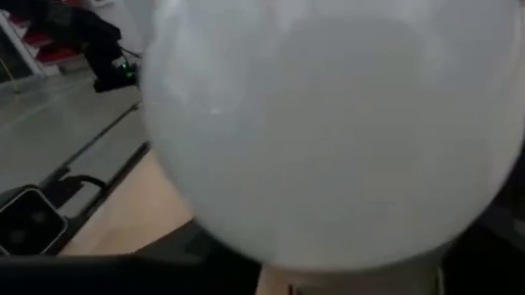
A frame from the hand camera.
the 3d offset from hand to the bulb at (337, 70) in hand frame 0.006 m left / 0.046 m up / 0.047 m back
